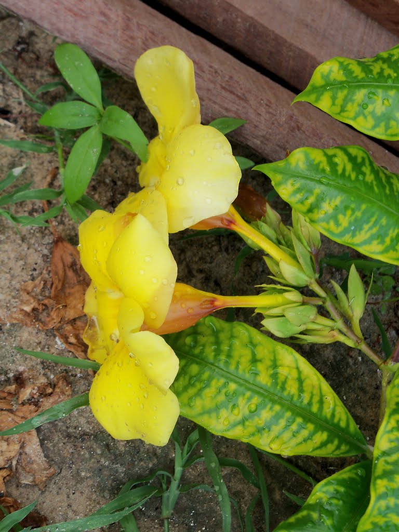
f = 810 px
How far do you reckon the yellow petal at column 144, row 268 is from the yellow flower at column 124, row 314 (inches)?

Best guess: 0.8 in.

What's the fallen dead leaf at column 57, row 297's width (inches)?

1.3 in wide.

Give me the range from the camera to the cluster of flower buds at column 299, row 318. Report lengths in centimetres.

Estimated at 34.2 cm.

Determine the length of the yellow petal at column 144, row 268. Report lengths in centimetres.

close to 4.0 cm

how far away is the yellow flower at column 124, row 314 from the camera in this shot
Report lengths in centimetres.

Roughly 30.9 cm.

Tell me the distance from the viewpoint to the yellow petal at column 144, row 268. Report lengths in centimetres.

Approximately 30.5 cm.

